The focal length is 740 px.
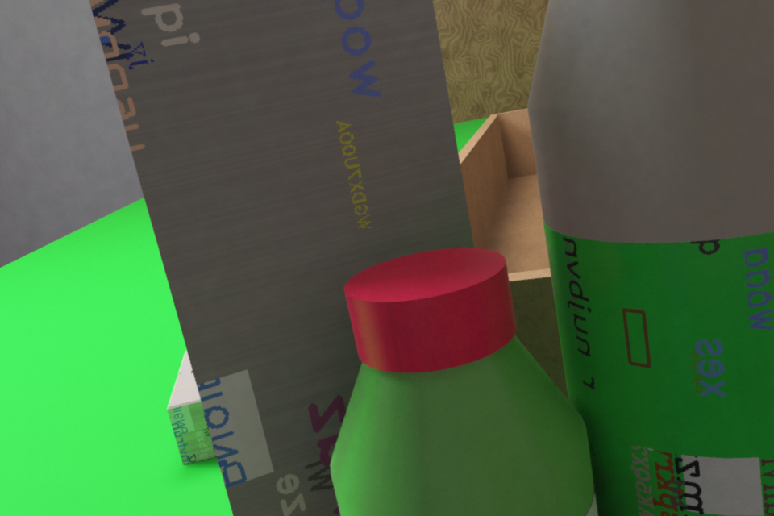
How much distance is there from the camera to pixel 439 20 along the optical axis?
1.541 meters

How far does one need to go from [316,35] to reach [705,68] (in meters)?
0.076

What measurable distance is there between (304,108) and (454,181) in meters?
0.037

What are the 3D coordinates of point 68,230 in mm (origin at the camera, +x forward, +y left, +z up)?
(3142, 1346, 118)

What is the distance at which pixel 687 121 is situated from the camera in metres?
0.113

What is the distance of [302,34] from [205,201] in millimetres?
39

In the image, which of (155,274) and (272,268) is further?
(155,274)

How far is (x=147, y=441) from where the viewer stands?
35.7 cm

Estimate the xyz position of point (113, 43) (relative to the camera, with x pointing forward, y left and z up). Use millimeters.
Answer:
(139, 51, 40)

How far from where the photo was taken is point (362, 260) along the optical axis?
162 mm

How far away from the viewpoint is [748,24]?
0.110m

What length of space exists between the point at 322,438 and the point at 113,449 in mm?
228

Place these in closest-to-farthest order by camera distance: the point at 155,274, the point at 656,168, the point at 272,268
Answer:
the point at 656,168 → the point at 272,268 → the point at 155,274

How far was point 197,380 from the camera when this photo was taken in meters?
0.155

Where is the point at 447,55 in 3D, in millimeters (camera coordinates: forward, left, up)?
(1558, -128, 426)

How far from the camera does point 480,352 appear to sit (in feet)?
0.414

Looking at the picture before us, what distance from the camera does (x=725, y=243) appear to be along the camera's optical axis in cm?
11.6

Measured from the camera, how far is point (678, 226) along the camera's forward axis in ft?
0.387

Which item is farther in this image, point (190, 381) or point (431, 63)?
point (190, 381)

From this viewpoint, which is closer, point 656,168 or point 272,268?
point 656,168

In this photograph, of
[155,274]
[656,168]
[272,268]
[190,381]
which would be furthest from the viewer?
[155,274]

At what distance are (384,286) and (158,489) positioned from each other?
221 mm

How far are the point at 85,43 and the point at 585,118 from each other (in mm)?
3120
